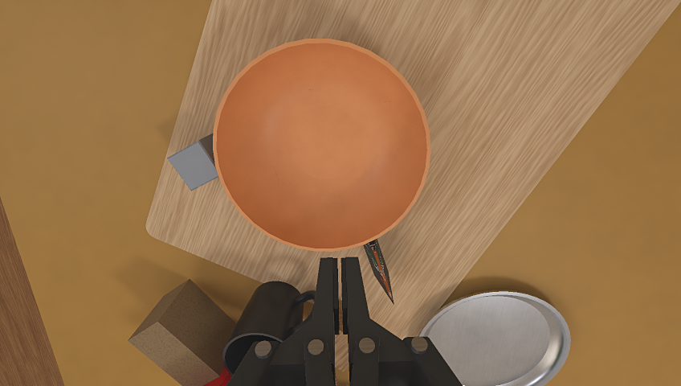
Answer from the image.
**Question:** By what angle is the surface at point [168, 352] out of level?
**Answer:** around 0 degrees

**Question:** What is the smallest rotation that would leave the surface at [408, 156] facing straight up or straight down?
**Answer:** around 52 degrees

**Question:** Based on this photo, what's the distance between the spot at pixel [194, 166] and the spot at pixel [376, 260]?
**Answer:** around 0.184 m

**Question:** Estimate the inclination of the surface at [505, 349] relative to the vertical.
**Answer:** around 90 degrees

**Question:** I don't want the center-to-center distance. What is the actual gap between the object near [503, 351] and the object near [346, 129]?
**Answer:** around 0.138 m

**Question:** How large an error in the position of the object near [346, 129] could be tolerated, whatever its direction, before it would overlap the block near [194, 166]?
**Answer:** around 0.009 m

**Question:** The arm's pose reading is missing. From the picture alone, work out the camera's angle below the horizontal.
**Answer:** around 68 degrees

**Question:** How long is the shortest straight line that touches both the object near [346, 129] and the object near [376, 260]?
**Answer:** around 0.013 m

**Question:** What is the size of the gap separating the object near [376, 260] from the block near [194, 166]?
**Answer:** around 0.142 m

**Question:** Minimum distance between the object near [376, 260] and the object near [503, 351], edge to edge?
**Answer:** around 0.070 m

